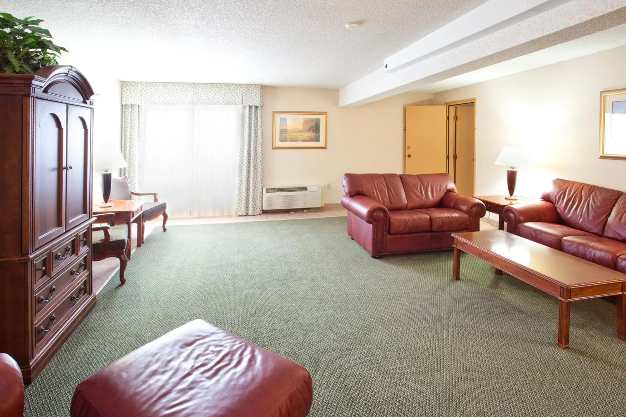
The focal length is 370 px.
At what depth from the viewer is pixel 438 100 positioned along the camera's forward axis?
7.36 metres

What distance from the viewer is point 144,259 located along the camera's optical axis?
4.08 m

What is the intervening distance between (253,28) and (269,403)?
3226mm

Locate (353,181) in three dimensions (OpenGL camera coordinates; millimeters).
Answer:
(512, 342, -4770)

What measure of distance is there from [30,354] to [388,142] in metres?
6.57

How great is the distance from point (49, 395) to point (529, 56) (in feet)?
17.8

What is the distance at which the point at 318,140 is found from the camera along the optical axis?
710 centimetres

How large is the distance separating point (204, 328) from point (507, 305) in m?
2.35

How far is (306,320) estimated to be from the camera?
2.68 metres

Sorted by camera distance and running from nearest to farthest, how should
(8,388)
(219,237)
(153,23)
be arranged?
1. (8,388)
2. (153,23)
3. (219,237)

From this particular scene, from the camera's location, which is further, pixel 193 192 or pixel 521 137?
pixel 193 192

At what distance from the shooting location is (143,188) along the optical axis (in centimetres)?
641

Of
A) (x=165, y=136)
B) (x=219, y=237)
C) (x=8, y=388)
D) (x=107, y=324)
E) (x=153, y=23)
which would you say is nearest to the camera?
(x=8, y=388)

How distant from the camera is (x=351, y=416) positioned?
1706 mm

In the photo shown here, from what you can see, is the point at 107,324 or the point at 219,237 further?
the point at 219,237

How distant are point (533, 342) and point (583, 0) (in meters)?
2.18

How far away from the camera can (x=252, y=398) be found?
1251 millimetres

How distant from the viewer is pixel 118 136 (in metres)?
5.98

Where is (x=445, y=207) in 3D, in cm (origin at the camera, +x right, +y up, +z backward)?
(169, 2, -476)

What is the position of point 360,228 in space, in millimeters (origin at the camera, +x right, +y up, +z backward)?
(571, -243, -4457)

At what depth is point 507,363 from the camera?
2.13 meters

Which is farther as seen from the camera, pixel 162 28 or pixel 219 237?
pixel 219 237

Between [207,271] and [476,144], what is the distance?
4.93m
